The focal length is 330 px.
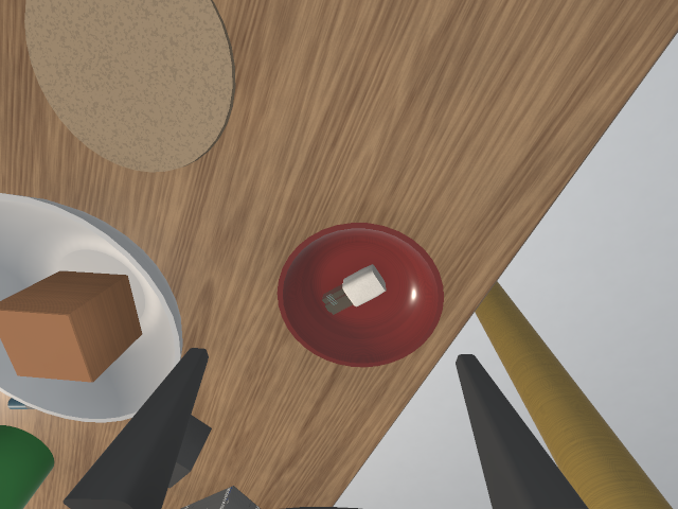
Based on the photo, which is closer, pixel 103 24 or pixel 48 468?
pixel 103 24

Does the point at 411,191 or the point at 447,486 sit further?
the point at 447,486

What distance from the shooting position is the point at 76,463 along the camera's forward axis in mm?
290

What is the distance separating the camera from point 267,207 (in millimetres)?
184

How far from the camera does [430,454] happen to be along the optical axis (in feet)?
5.16

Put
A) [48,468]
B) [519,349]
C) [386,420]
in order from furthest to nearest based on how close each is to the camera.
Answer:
[519,349] > [48,468] > [386,420]

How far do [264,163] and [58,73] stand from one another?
106 millimetres

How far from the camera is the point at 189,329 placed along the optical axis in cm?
22.2

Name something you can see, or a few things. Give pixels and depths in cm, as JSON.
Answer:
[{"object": "block", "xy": [69, 326], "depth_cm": 16.6}, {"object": "coaster", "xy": [135, 75], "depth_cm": 15.9}, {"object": "plug", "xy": [355, 290], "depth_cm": 18.0}, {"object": "bowl", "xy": [370, 322], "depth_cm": 20.2}]

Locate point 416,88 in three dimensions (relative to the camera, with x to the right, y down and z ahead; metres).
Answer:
(0.037, -0.078, 0.155)

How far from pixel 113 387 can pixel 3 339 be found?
2.61 inches

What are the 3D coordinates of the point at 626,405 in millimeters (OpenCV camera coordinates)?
(1193, 626, 1367)

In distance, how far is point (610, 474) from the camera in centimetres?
39.9

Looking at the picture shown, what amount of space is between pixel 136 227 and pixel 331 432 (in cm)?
19.6

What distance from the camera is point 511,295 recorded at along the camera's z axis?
121.3cm

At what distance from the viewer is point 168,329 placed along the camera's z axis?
20.6cm

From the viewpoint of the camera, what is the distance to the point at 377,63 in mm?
152

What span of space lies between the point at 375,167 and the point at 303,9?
0.08m
